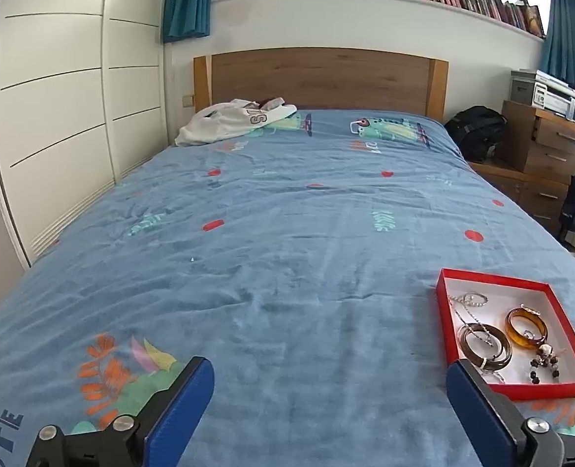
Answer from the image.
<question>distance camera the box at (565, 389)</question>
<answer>about 201 mm</answer>
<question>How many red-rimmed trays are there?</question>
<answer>There is one red-rimmed tray.</answer>
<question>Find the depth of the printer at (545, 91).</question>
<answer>about 1177 mm</answer>
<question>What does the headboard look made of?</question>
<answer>The headboard appears to be made of wood.</answer>
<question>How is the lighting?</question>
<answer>Bright and fairly even.</answer>
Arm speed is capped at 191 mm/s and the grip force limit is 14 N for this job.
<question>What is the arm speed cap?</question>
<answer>191 mm/s</answer>
